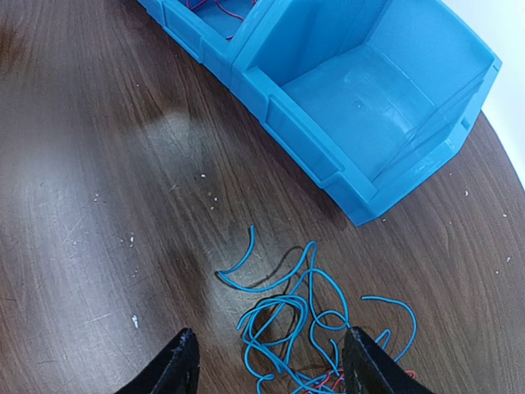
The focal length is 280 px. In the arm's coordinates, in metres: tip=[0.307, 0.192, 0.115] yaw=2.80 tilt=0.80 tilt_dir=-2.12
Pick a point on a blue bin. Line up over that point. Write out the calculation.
Blue bin: pixel (369, 89)
Spot straight below the gripper: (241, 321)
Offset right in the picture ~ 0.134 m
Offset up in the picture ~ 0.228 m
Picture right, in the arm's axes = (cos(yaw), sin(yaw)) = (cos(2.80), sin(2.80)) = (-0.942, 0.335)
Picture up, in the arm's axes = (-sin(yaw), cos(yaw)) = (-0.335, -0.942)
Move = offset right * picture right + offset up * picture up = 0.134 * (-0.942, 0.335) + 0.228 * (-0.335, -0.942) = (-0.203, -0.170) m
Goal = tip + move = (0.307, 0.192) + (-0.203, -0.170) = (0.104, 0.022) m
Length of the move = sqrt((-0.203)**2 + (-0.170)**2) = 0.265 m
Lined up before moving (within 0.02 m)? 0.265 >= 0.02, so no
